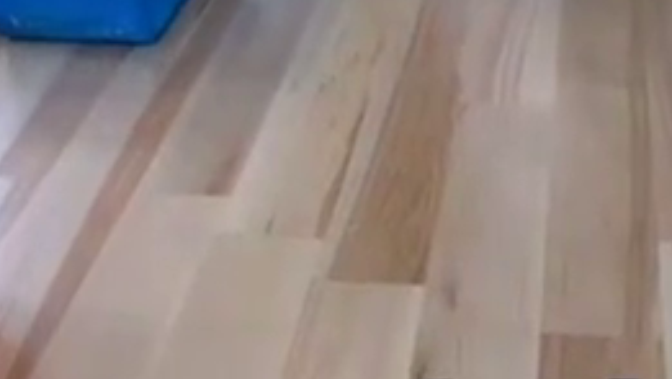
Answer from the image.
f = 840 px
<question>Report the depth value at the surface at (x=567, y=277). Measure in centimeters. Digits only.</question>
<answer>30.4</answer>
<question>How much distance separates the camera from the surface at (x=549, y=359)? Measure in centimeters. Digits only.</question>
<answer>27.7</answer>
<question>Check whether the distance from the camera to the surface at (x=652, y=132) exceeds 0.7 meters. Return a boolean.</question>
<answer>false</answer>
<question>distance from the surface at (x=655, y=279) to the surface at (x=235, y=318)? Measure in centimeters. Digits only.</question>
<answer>15.7</answer>
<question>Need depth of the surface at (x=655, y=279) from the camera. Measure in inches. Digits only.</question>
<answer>11.7</answer>
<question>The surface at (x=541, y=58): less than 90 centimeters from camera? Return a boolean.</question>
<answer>true</answer>
